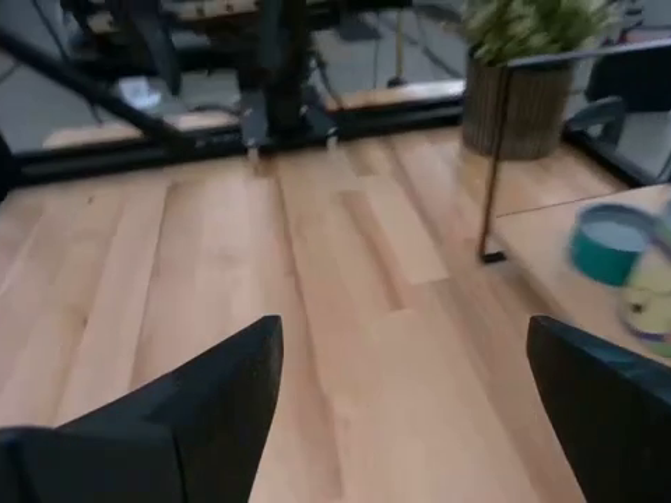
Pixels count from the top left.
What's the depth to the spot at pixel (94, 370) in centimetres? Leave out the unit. 35.2
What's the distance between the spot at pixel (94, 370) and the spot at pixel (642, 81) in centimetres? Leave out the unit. 300.8
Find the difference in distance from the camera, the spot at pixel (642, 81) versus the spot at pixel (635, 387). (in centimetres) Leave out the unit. 234.8
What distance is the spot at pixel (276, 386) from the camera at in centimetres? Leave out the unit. 10.0
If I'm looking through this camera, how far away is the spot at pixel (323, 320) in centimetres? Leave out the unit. 37.4
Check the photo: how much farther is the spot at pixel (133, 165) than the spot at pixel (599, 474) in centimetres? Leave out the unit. 53.1
